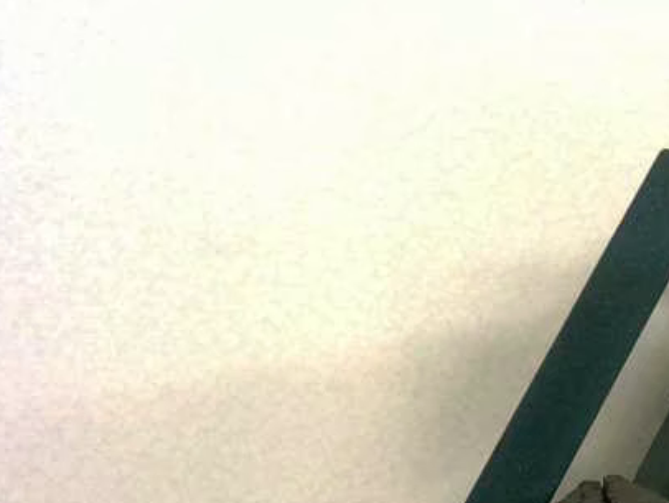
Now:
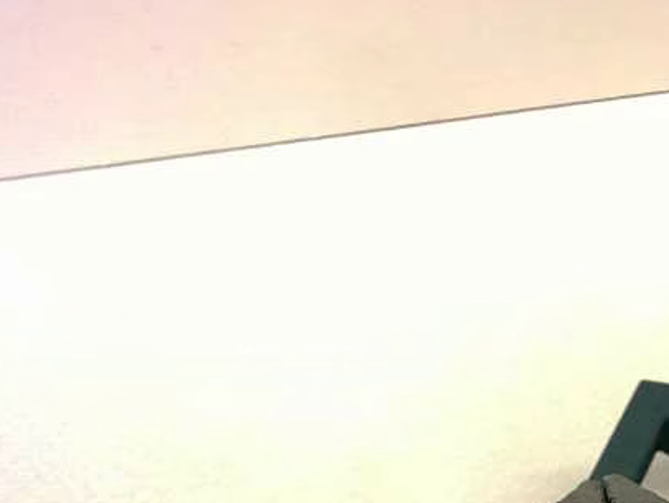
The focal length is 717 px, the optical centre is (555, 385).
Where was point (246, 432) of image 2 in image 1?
[44, 179]
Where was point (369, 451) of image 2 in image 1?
[236, 217]
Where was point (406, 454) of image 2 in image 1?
[291, 224]
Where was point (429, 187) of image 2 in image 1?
out of view
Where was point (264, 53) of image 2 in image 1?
out of view
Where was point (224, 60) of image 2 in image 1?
out of view
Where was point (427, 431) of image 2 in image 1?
[322, 189]
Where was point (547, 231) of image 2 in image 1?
out of view
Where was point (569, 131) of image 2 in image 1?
out of view
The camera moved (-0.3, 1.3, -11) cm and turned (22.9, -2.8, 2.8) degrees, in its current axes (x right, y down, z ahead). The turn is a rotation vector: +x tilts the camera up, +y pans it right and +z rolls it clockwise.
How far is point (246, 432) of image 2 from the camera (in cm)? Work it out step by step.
Match in image 1: (44, 179)
Lens distortion: too large to triangulate
Depth by eye ≈ 35.7 cm
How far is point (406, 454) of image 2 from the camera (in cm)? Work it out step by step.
Match in image 1: (291, 224)
Lens distortion: small
Corrected for the turn = (291, 224) rotated by (-22.9, 2.8, -2.8) degrees = (331, 527)
Shift in x = 331 − 406 = -75 px
Pixels from centre = 331 − 555 = -224 px
Depth = (focal length × move right − pixels from centre × move ahead) ÷ shift = (717 × (-0.3) − (-224) × (-11)) ÷ (-75) = (-215.1 − 2464) ÷ (-75) = -2679.1 ÷ (-75) = 35.7 cm
